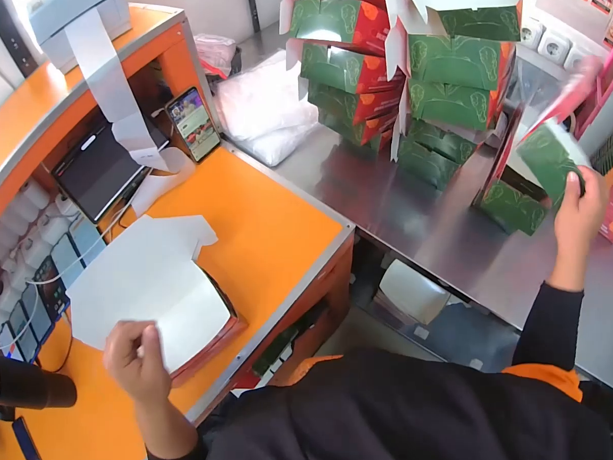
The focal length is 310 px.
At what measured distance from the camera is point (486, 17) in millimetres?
288

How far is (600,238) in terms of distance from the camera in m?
0.513

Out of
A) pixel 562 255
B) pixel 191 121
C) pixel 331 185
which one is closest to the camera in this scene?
pixel 562 255

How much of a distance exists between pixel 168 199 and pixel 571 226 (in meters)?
0.698

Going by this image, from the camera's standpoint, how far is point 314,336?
1178mm

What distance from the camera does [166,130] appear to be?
62.5cm

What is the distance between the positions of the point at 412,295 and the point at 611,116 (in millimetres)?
668

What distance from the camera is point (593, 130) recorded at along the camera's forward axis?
42.7cm

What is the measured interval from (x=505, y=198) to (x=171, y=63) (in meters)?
0.630

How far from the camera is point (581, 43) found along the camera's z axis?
18.73 inches

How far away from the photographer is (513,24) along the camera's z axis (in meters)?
0.272

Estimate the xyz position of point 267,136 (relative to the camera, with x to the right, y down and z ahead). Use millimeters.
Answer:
(-85, -199, 652)

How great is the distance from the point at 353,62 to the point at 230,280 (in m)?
0.400

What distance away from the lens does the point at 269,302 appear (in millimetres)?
505

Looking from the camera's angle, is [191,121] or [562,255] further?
[191,121]

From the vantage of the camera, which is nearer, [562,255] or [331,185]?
[562,255]

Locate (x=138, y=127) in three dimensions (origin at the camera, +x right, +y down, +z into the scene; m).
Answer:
(-0.295, -0.170, 0.467)

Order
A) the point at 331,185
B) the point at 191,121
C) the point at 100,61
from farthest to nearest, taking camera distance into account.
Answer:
the point at 331,185 → the point at 191,121 → the point at 100,61

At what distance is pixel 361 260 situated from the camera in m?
1.264

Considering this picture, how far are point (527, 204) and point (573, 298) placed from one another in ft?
1.661

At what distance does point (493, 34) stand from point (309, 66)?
0.283m

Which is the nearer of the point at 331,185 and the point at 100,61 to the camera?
the point at 100,61

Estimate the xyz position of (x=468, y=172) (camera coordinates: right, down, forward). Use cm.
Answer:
(33.9, -11.7, 58.9)
